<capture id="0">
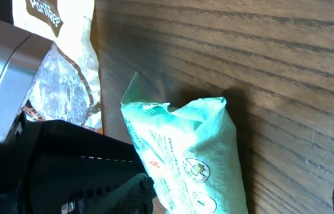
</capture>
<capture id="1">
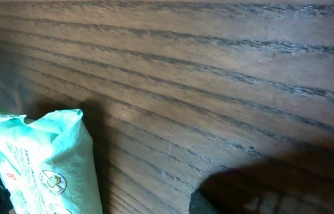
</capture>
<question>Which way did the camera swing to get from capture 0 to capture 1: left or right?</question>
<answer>right</answer>
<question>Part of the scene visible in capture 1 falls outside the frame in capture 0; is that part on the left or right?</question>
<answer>right</answer>
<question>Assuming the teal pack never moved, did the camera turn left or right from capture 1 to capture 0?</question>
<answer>left</answer>
